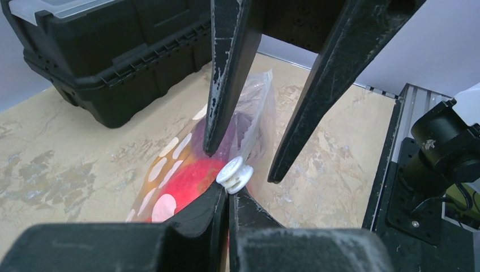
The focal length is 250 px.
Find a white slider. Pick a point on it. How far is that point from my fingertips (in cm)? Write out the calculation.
Where the fingertips would meet: at (230, 177), depth ≈ 14.8 cm
White slider: at (234, 175), depth ≈ 11.3 cm
Ahead = object depth − fingertip depth = 11.3 − 14.8 = -3.5 cm
Right of the fingertips ≈ 0.3 cm
Down from the fingertips ≈ -0.7 cm
Straight-line distance = √(ahead² + right² + down²) = √((-3.5)² + 0.3² + (-0.7)²) = 3.6 cm
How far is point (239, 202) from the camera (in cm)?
9.5
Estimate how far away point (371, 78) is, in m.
0.63
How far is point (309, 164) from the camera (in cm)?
43.7
